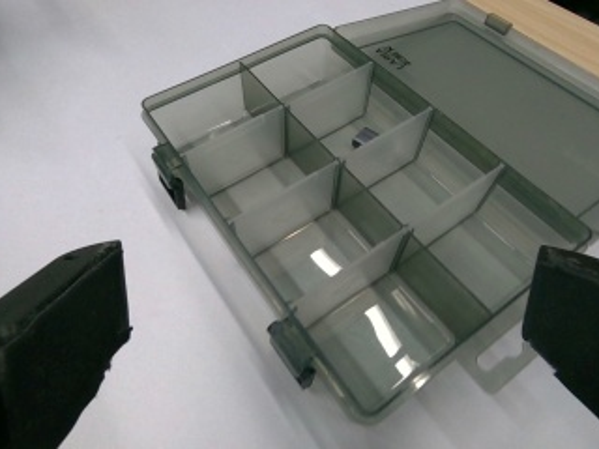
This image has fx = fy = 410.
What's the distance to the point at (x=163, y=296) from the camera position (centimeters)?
20.5 centimeters
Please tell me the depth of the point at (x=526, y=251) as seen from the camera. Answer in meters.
0.215 meters
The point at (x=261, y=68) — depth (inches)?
9.8 inches
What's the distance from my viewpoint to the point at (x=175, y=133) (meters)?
0.245 meters
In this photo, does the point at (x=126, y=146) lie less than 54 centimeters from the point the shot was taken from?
Yes
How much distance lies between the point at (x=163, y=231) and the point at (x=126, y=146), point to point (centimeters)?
7.4 centimeters
